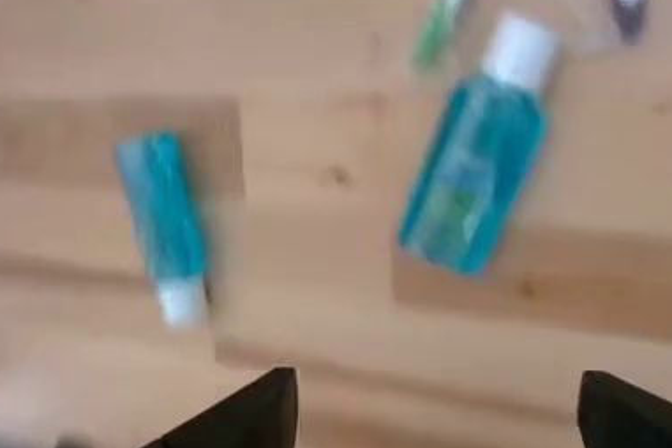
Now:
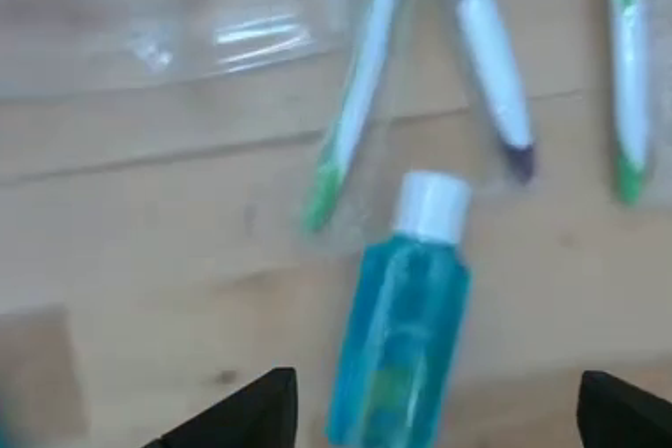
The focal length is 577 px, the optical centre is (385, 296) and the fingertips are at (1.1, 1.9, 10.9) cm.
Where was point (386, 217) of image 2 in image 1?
[478, 58]
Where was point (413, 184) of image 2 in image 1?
[506, 29]
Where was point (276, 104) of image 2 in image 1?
out of view
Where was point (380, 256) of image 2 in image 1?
[461, 93]
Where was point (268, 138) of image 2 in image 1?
out of view
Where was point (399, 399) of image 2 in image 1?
[459, 219]
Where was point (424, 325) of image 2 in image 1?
[492, 162]
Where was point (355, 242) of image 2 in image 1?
[454, 77]
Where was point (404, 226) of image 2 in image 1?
[491, 68]
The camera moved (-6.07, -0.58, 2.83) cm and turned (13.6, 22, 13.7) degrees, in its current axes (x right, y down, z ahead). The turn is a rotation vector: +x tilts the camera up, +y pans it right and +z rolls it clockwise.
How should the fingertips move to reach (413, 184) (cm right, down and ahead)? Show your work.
In image 1: (506, 29)
Lens distortion: small
With the camera's turn undone = (506, 29) rotated by (-13.6, -22, -13.7) degrees = (235, 186)
Parallax in x = 235 - 413 = -178 px
Pixels from centre = 235 - 385 = -150 px
Depth = (focal length * move right - pixels from centre * move ahead) / parallax = (577 * (-6.07) - (-150) * 2.83) / (-178) = (-3502.39 - (-424.5)) / (-178) = -3077.89 / (-178) = 17.3 cm
Right of the camera = (x - centre x) * depth / focal length = (413 - 385) * 17.3 / 577 = 0.8 cm
Down from the camera = (y - centre y) * depth / focal length = (184 - 296) * 17.3 / 577 = -3.4 cm
Offset = (right, down, depth) - fingertips = (0.8, -3.4, 17.3) - (1.1, 1.9, 10.9) = (-0.3, -5.3, 6.4) cm
Between the fingers? no
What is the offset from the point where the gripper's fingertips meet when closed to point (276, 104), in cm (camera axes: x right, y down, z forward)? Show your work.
In image 1: out of view, so can't triangulate
Depth ≈ 18.3 cm
Right of the camera = (x - centre x) * depth / focal length = (276 - 385) * 18.3 / 577 = -3.5 cm
Down from the camera = (y - centre y) * depth / focal length = (104 - 296) * 18.3 / 577 = -6.1 cm
Offset = (right, down, depth) - fingertips = (-3.5, -6.1, 18.3) - (1.1, 1.9, 10.9) = (-4.6, -8.0, 7.4) cm
Between the fingers? no
